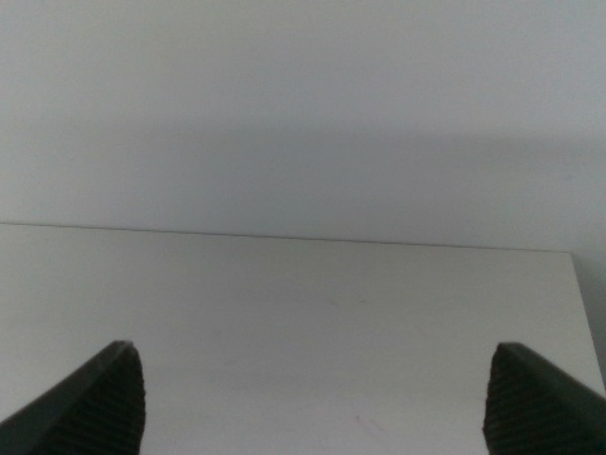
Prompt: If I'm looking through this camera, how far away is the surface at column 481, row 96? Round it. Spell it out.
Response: Fifty-four centimetres

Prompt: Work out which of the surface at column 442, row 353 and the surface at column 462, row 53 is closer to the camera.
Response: The surface at column 462, row 53

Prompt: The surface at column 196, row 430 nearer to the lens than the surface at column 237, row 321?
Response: Yes

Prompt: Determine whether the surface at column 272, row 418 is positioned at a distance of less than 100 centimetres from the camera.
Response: Yes

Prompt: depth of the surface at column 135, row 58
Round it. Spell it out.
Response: Fifty-five centimetres

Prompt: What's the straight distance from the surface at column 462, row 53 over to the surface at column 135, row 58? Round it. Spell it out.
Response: Thirty centimetres

